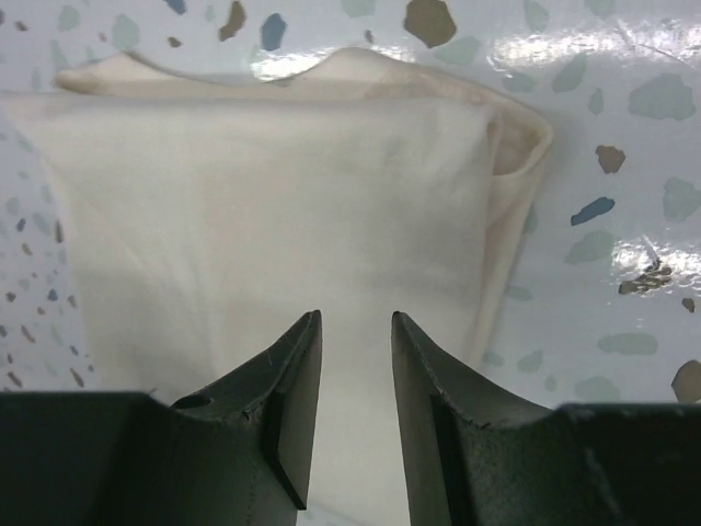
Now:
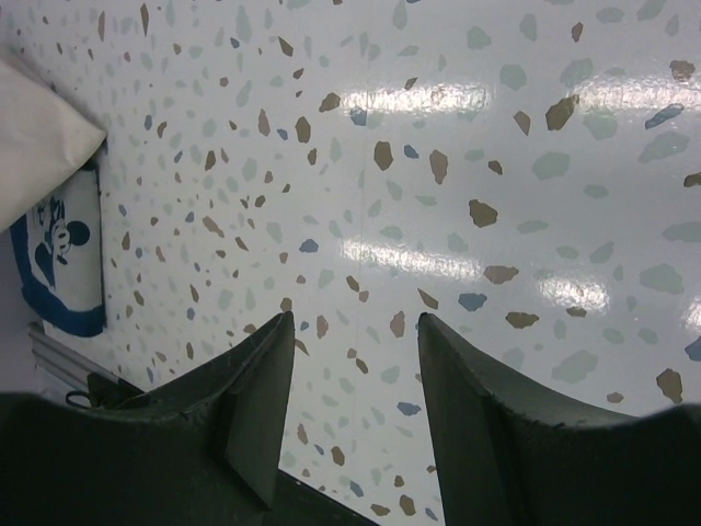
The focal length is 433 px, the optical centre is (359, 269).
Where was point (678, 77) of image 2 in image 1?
[606, 166]
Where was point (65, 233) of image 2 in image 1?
out of view
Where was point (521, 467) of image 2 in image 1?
on the gripper
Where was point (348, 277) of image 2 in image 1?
hidden
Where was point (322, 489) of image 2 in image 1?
out of view
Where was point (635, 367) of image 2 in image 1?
hidden
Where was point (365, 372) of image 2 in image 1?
hidden
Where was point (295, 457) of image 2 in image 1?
out of view
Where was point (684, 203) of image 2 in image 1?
[619, 312]
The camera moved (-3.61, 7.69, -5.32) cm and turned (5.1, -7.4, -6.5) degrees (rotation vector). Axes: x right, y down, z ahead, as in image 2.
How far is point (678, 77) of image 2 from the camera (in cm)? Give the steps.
Same point in image 1: (606, 166)
Lens distortion: small
Corrected for the turn = (606, 166) rotated by (-5.1, 7.4, 6.5) degrees = (691, 232)
Parallax in y = 232 - 77 = 155 px
Pixels from centre = 232 - 269 = -37 px
Depth = (focal length * move down - pixels from centre * move ahead) / parallax = (433 * 7.69 - (-37) * (-5.32)) / 155 = (3329.77 - 196.84) / 155 = 3132.93 / 155 = 20.2 cm
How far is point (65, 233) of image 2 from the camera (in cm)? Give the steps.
Same point in image 1: out of view, so can't triangulate
Depth ≈ 49.6 cm
